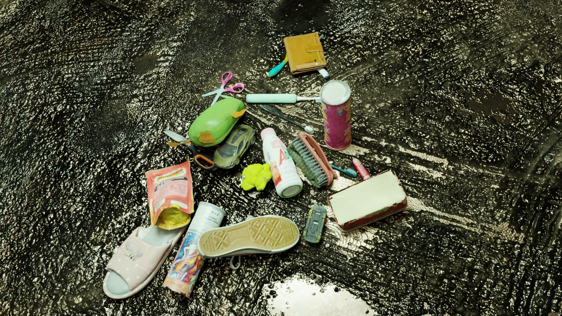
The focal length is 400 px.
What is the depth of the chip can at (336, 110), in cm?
98.6
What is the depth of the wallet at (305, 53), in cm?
119.4
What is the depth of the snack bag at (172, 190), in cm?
103.3
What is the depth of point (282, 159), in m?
1.008
